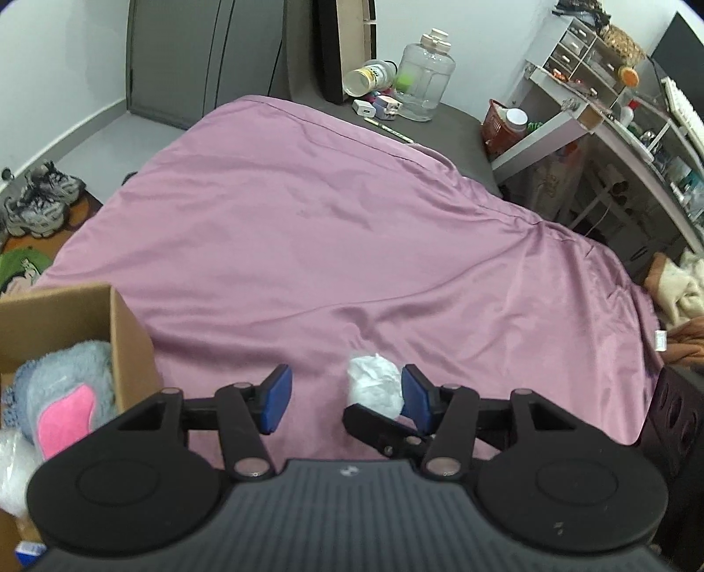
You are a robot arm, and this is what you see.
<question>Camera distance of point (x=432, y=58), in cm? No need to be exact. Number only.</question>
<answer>56</answer>
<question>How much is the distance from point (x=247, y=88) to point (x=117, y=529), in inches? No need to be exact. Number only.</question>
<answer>48</answer>
